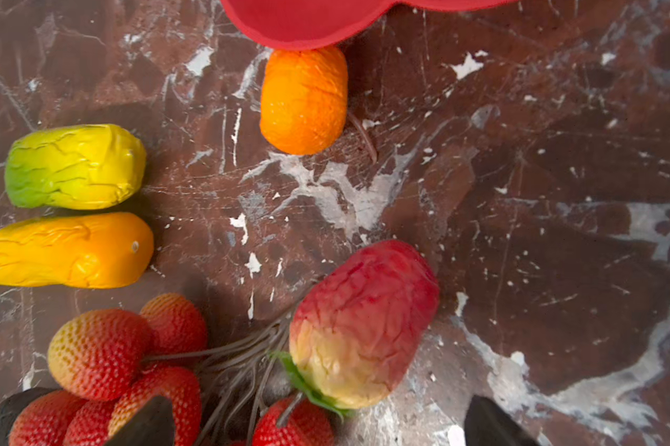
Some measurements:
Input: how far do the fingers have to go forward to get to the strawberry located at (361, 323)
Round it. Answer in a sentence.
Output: Counting only the direction the gripper points, the strawberry located at (361, 323) is ahead of the jaw tips by 4 cm.
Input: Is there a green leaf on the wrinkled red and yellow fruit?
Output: Yes, there is.
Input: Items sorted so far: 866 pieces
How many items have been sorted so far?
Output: 866 pieces
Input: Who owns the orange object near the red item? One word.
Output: Unknown
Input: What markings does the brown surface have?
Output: It has irregular whitish veins and patches, like marble.
